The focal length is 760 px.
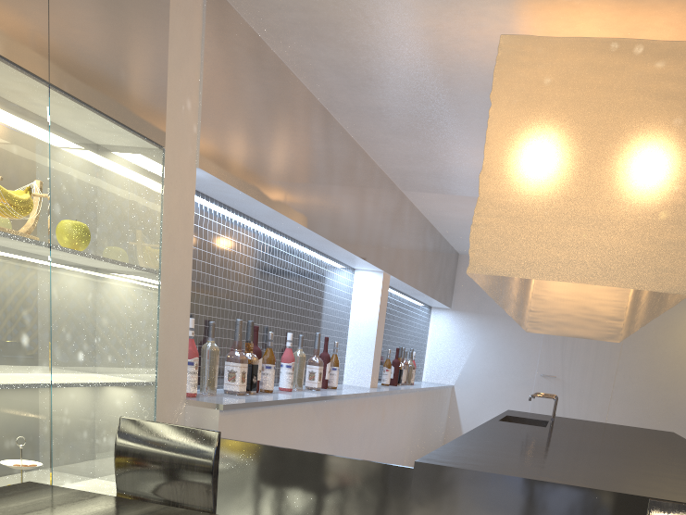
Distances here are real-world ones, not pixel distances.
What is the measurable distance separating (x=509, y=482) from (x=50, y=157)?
37.7 inches

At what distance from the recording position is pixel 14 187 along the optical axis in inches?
49.4

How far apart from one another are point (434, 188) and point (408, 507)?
2088 millimetres

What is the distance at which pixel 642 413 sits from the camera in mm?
4855

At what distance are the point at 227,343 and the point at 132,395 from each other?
75 centimetres

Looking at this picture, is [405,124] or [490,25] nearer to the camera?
[490,25]

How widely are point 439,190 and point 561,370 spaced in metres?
2.06

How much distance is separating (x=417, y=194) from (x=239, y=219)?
144cm

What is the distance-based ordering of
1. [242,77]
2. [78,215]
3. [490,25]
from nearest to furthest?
1. [78,215]
2. [490,25]
3. [242,77]

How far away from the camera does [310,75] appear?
7.65 feet

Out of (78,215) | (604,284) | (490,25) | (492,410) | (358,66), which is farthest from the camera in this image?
(492,410)

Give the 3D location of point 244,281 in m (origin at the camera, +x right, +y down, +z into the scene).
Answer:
(-0.28, 0.07, 2.39)

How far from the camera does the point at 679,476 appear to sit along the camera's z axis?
1814 millimetres

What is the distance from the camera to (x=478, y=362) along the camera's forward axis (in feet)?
17.0

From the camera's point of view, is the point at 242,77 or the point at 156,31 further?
the point at 242,77

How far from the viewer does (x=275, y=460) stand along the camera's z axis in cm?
162

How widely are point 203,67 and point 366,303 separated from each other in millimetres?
1740

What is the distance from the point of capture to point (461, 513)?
4.91 ft

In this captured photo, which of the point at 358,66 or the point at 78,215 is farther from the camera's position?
the point at 358,66

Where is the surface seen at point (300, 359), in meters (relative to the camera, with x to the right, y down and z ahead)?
(-0.14, 0.31, 2.61)

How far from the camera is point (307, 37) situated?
2.08m

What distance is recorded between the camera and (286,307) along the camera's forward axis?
273 cm

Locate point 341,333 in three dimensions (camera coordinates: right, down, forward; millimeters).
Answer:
(-9, 299, 3360)
